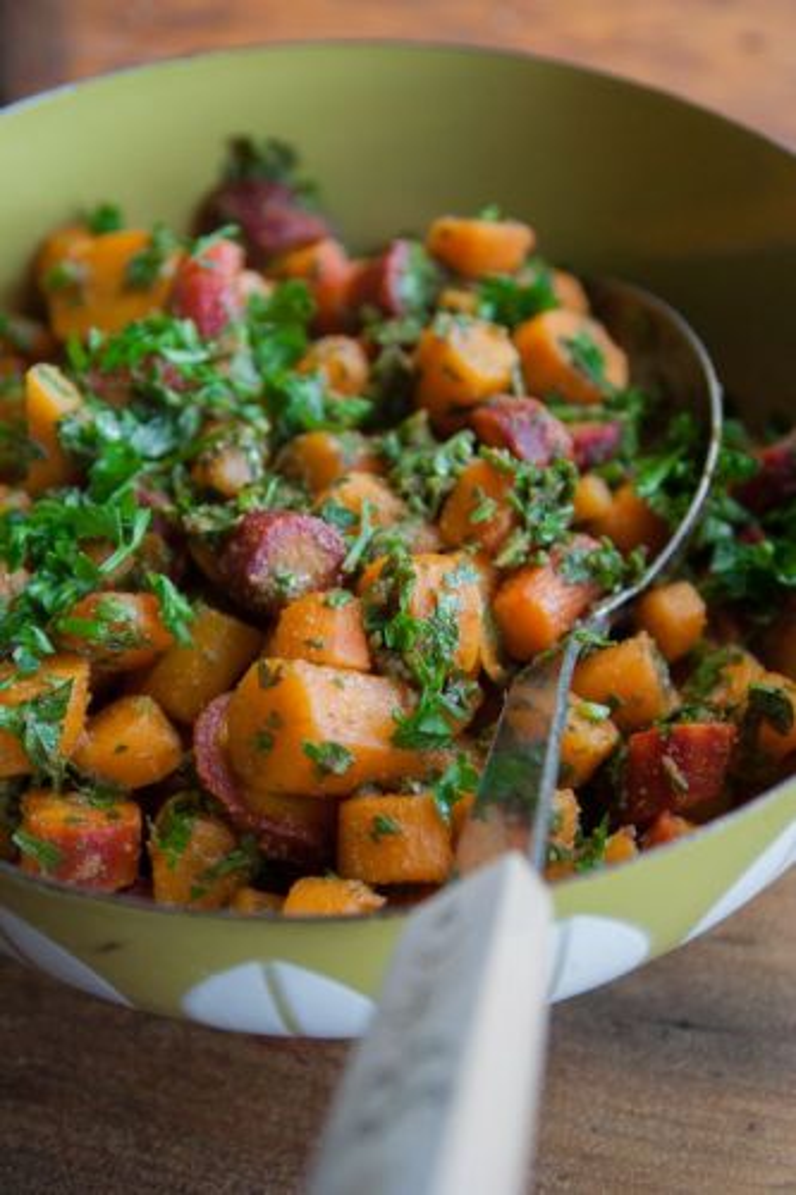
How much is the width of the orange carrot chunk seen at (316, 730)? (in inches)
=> approximately 1.0 inches
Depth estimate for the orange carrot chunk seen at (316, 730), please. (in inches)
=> approximately 18.7 inches
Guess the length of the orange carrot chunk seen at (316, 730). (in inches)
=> approximately 1.6 inches
